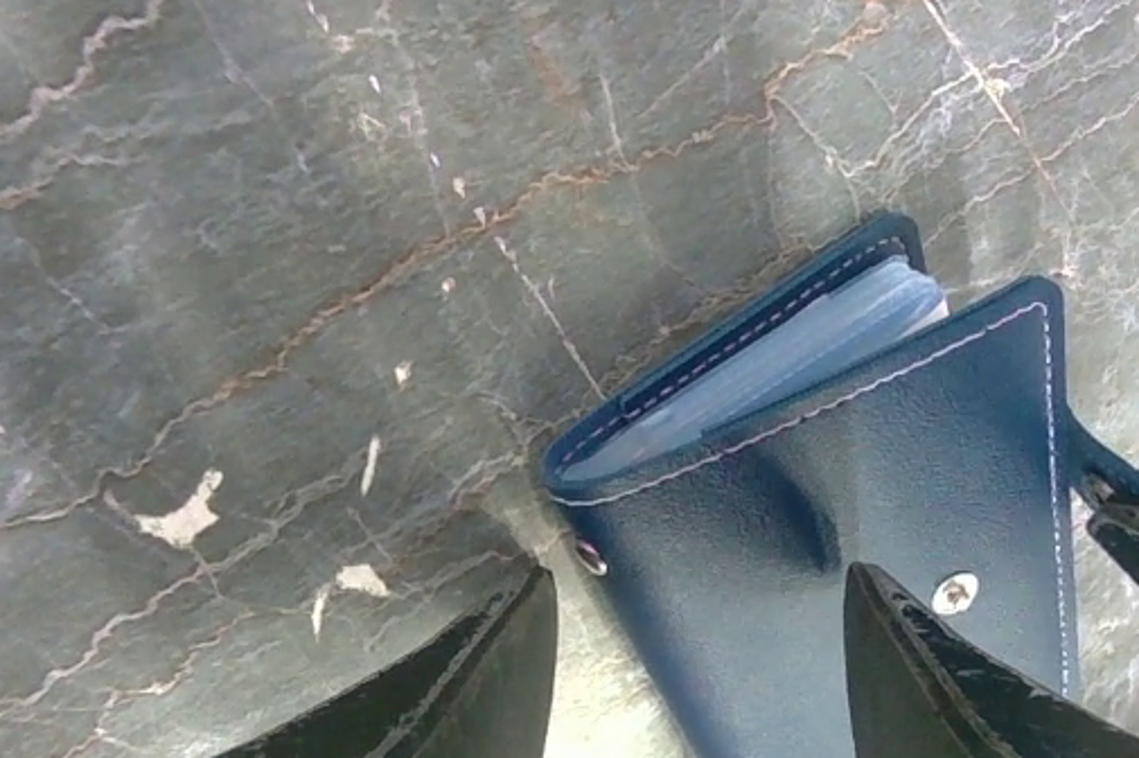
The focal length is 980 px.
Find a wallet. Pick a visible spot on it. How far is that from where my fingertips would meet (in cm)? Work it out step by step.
Where the fingertips would meet: at (693, 587), depth ≈ 14.9 cm
Wallet: at (892, 463), depth ≈ 14.9 cm
Forward = object depth - fingertip depth = 14.9 - 14.9 = 0.0 cm
Right of the fingertips ≈ 3.0 cm
Down from the fingertips ≈ -1.9 cm
Straight-line distance = √(forward² + right² + down²) = √(0.0² + 3.0² + (-1.9)²) = 3.6 cm
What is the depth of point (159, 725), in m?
0.126
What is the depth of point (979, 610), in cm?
17.4
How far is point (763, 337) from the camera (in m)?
0.150
